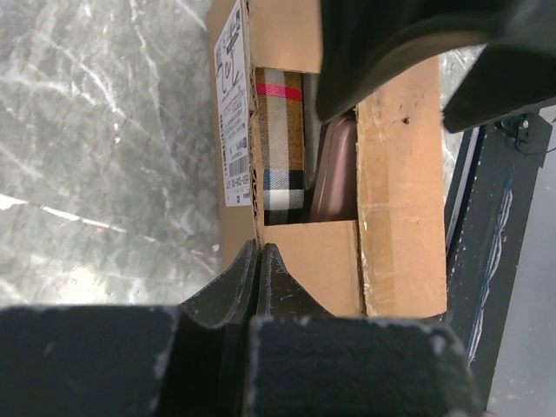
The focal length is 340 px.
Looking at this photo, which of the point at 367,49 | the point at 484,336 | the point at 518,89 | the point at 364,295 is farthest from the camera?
the point at 484,336

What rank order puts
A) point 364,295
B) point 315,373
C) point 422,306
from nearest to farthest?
point 315,373 < point 364,295 < point 422,306

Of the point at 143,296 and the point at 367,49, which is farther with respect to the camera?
the point at 143,296

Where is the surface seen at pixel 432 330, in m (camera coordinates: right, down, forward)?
(0.015, 0.012, 0.033)

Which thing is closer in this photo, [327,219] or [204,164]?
[327,219]

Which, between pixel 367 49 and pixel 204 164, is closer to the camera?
pixel 367 49

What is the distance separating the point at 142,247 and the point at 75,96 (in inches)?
5.07

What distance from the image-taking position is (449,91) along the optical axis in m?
0.414

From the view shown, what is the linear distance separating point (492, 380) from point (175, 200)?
0.470 metres

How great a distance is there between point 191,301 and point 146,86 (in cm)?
24.9

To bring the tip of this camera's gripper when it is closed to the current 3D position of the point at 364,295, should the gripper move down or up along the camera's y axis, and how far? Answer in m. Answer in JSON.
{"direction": "down", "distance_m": 0.044}

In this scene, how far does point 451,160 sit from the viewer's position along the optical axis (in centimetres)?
41.8

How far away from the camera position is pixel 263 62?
22.2 centimetres

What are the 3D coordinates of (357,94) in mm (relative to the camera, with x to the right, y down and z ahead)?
(34, -49, 143)

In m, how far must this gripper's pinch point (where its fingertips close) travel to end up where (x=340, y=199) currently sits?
0.119

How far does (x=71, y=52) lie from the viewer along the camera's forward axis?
26.0 cm

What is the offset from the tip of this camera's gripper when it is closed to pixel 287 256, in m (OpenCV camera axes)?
(0.013, 0.013, 0.080)

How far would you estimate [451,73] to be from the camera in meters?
0.415

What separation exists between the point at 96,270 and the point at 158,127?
0.417ft

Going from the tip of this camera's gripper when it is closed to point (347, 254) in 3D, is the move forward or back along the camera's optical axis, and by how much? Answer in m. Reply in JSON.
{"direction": "forward", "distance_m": 0.094}

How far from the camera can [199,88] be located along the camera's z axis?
29.8 centimetres

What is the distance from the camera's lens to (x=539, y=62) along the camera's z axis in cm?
15.8

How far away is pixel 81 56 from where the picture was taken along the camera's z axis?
262 millimetres

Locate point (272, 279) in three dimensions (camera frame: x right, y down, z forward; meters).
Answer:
(-0.001, 0.020, 0.100)

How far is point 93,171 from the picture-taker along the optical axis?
0.267 metres

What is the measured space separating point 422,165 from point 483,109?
0.269 ft

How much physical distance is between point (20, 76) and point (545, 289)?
66.4 centimetres
